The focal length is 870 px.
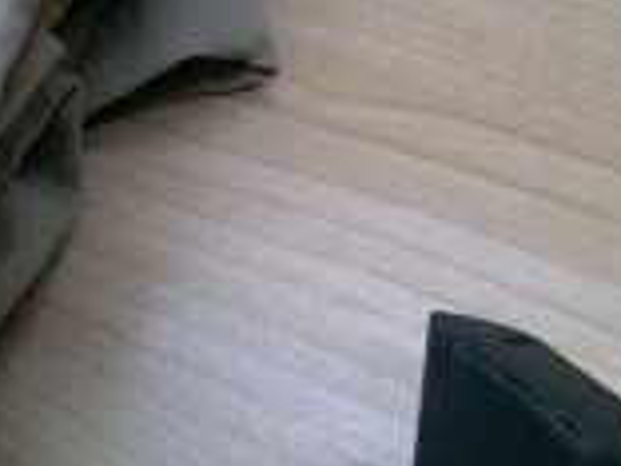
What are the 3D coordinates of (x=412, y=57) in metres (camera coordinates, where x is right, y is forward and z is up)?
(0.017, 0.169, 0.031)

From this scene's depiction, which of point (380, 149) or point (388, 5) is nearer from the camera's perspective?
point (380, 149)

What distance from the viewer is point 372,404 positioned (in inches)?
4.90

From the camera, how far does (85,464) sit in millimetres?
113

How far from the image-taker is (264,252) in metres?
0.138

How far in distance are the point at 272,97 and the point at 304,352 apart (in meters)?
0.052

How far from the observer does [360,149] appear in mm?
154

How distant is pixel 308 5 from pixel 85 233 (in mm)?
69

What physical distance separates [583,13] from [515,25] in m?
0.013

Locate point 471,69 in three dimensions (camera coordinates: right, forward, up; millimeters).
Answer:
(27, 169, 29)

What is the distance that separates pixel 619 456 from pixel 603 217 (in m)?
0.084

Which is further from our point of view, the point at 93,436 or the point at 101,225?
the point at 101,225

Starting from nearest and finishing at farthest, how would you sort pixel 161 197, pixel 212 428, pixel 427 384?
1. pixel 427 384
2. pixel 212 428
3. pixel 161 197

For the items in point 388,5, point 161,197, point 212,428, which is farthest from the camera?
point 388,5

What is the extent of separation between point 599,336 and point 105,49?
0.304 ft

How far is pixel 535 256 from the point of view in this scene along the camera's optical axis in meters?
0.144

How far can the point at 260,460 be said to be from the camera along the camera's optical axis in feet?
0.384

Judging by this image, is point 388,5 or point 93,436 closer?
point 93,436

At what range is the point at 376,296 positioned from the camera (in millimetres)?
136

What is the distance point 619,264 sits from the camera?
0.145 m

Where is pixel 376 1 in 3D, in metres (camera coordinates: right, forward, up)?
(0.011, 0.178, 0.044)

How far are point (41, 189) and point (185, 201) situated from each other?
26 millimetres

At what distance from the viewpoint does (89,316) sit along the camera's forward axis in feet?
0.417
